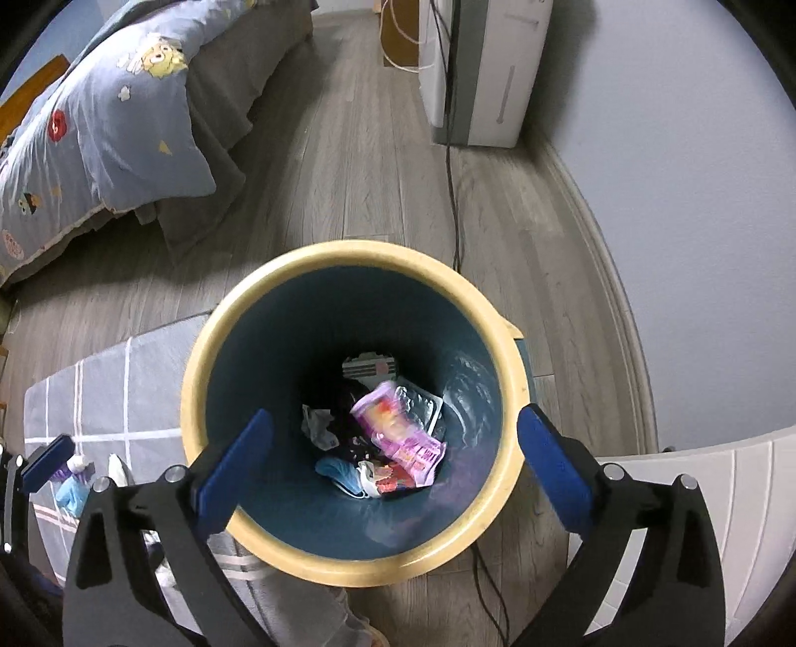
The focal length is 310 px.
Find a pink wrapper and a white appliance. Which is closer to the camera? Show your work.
Pink wrapper: pixel (398, 433), depth ≈ 32.7 cm
White appliance: pixel (488, 75), depth ≈ 48.6 cm
Depths: 32.7 < 48.6
Closer: pink wrapper
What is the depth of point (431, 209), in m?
0.597
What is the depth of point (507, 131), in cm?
63.3
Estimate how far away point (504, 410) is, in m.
0.197
